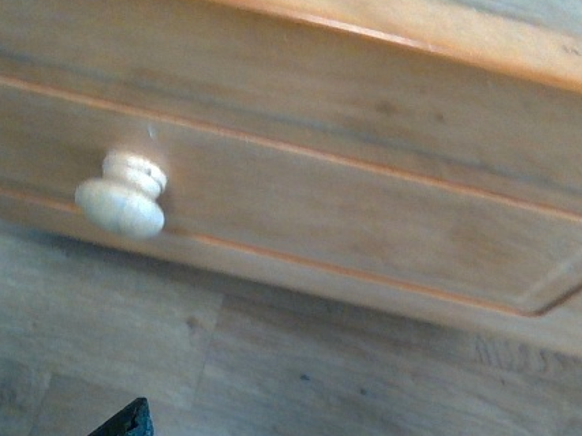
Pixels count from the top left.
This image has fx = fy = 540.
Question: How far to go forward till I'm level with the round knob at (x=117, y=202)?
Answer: 72 mm or so.

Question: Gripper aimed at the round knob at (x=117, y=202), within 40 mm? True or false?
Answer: False

